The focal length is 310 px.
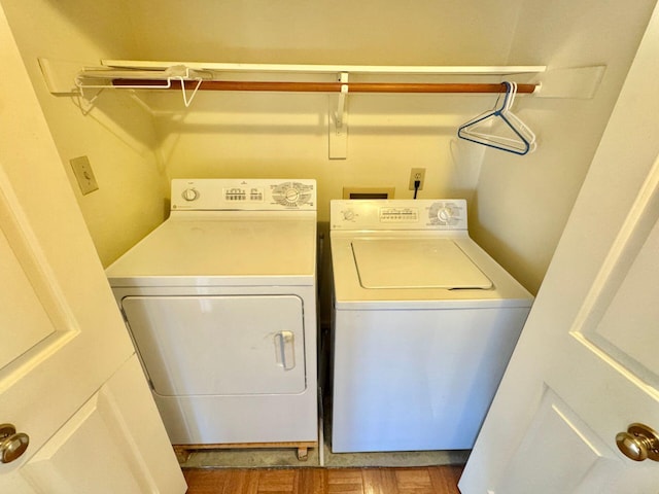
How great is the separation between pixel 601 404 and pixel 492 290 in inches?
20.2

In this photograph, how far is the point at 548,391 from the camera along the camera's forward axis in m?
0.85

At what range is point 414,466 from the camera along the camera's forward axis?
4.98 ft

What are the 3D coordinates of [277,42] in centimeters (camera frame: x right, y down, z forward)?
(-24, -96, 145)

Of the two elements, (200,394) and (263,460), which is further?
(263,460)

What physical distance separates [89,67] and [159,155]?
0.54 metres

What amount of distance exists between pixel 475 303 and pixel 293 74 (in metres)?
1.31

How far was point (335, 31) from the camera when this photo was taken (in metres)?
1.43

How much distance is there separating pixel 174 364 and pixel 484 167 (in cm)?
181

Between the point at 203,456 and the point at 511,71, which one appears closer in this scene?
the point at 511,71

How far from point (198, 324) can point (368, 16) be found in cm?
151

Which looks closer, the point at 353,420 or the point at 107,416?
the point at 107,416

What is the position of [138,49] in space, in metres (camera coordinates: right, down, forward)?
(-0.89, -0.92, 1.44)

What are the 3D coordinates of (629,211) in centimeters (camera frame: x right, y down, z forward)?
(59, -7, 61)

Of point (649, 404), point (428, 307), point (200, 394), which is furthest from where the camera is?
point (200, 394)

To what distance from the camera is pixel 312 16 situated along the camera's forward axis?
1.40 meters

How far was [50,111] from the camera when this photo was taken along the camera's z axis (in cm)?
102

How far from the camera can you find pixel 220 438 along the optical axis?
146 cm

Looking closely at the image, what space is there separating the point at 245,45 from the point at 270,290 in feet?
3.85

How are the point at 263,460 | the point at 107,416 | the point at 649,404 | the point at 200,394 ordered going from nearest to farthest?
the point at 649,404
the point at 107,416
the point at 200,394
the point at 263,460

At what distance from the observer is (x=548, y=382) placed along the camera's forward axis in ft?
2.75

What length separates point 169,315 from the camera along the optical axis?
3.64ft

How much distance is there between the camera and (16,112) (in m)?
0.58
